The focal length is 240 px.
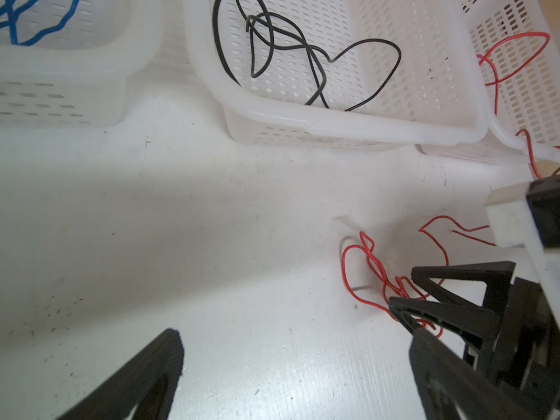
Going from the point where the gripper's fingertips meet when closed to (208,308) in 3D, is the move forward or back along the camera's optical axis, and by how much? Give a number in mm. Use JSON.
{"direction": "forward", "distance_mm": 96}

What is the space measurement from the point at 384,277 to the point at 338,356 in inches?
3.50

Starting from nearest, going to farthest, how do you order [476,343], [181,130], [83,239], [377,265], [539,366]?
[539,366]
[476,343]
[83,239]
[181,130]
[377,265]

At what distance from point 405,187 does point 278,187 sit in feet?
0.587

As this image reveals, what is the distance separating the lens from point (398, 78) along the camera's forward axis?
0.902 feet

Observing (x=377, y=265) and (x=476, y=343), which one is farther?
(x=377, y=265)

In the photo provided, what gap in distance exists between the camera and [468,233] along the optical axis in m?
0.322

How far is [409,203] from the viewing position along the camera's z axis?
29.3 centimetres

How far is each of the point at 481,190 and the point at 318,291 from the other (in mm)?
339

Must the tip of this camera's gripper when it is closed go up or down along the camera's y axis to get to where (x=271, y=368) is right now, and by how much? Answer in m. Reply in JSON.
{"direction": "down", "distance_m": 0.072}

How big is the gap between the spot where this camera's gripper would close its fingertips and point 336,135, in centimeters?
11.1

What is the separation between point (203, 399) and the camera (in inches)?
6.91

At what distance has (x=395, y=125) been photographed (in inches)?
6.33

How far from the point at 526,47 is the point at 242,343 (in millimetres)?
592

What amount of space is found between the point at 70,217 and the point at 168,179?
66mm

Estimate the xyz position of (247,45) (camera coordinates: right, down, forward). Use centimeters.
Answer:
(-3.4, -16.4, 25.3)

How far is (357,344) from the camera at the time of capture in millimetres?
225

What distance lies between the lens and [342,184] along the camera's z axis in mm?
263

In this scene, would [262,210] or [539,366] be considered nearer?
[539,366]

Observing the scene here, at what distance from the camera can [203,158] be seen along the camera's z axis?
21.6 centimetres

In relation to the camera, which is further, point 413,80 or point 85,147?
point 413,80

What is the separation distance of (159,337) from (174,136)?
0.167 meters

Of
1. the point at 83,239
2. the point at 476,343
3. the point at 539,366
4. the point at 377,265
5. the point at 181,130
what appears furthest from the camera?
the point at 377,265

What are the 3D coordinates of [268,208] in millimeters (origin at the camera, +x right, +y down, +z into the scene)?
(-9, -1, 226)

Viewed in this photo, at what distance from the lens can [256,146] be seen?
23.5 cm

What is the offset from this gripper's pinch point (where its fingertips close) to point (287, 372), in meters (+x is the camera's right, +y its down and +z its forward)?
(0.001, 0.078, 0.105)

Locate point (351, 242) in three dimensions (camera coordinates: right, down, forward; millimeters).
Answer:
(79, 33, 250)
